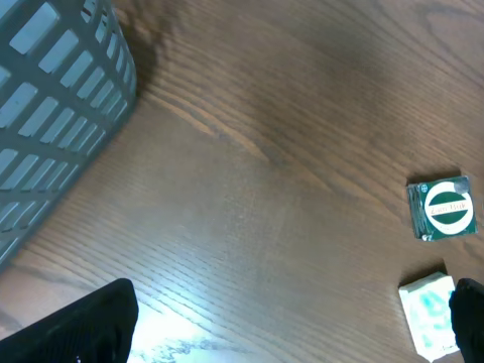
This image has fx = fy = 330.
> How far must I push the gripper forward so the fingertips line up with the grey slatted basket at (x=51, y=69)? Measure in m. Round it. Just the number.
0.11
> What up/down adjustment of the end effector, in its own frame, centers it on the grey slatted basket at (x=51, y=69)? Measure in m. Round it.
0.05 up
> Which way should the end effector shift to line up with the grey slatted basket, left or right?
left
